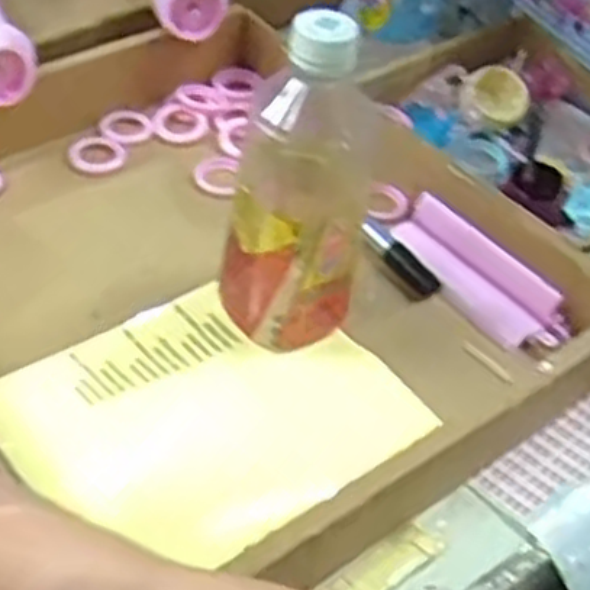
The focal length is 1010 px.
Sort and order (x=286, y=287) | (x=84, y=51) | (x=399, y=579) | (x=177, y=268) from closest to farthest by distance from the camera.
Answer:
(x=399, y=579), (x=286, y=287), (x=177, y=268), (x=84, y=51)

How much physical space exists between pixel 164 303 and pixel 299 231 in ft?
0.37

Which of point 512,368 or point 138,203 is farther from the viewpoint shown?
point 138,203

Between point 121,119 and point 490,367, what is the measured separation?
310 mm

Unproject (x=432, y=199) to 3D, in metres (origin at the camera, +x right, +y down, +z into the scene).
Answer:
(0.087, -0.061, 0.640)

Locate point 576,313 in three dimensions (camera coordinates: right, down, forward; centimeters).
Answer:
(16.3, 1.1, 59.0)

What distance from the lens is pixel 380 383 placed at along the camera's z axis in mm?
552

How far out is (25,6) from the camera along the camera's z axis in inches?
31.72

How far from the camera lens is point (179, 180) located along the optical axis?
67.0cm

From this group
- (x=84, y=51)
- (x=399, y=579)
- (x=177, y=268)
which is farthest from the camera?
(x=84, y=51)

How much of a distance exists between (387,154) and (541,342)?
0.16 m

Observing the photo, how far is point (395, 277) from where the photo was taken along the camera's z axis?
62.0 centimetres

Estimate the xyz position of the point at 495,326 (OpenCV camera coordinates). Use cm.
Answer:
(11.9, 1.9, 60.3)

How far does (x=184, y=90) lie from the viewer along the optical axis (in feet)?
2.35

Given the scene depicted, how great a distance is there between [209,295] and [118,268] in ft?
0.20

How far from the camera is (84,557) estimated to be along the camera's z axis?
29.1cm

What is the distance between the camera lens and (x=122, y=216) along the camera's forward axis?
63.7cm

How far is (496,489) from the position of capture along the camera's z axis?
20.61 inches

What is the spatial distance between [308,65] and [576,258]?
0.22m

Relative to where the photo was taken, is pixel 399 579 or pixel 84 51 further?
pixel 84 51

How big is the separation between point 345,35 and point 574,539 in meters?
0.28

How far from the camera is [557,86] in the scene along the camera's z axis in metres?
0.77
